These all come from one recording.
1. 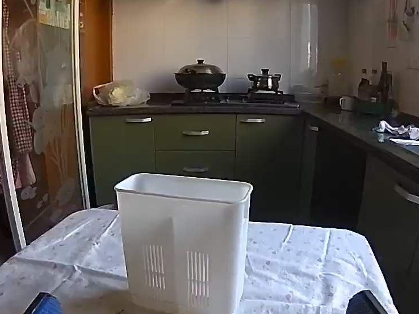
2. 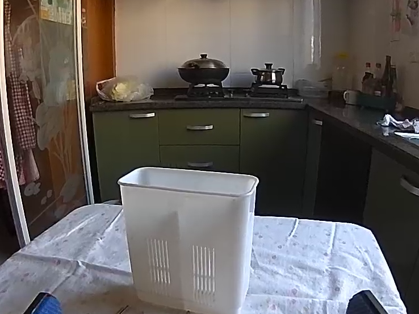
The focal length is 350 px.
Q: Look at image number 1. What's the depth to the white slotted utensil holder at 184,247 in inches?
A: approximately 14.5 in
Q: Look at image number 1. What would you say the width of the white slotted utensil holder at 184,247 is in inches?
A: approximately 5.5 in
